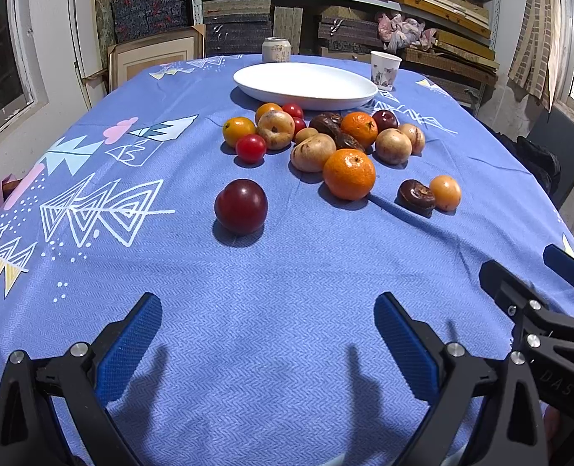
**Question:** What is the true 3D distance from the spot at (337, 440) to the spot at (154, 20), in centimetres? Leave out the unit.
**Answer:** 187.9

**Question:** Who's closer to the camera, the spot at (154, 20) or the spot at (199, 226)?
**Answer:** spot at (199, 226)

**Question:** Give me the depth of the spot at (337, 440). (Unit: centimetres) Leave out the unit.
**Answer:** 10.0

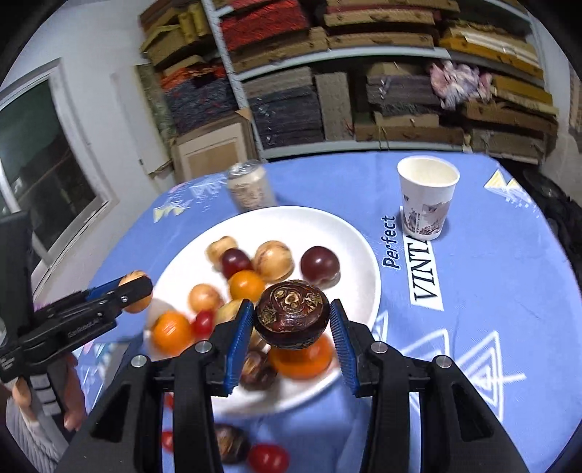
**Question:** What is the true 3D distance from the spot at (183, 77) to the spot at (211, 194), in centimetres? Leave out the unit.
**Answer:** 130.4

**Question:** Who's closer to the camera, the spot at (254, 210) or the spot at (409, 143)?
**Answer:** spot at (254, 210)

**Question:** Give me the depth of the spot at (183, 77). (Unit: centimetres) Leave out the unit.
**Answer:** 105.3

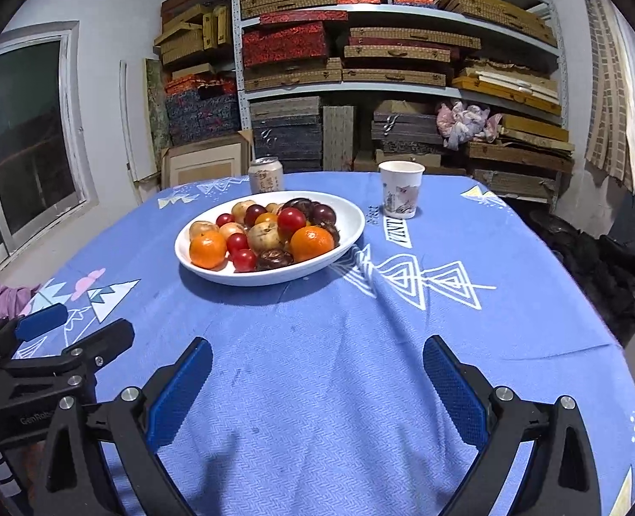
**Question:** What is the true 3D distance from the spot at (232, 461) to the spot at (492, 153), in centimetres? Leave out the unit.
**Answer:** 144.8

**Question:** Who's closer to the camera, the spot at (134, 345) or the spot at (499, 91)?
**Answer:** spot at (134, 345)

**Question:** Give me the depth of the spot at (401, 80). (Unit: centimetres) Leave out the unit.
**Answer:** 104.9

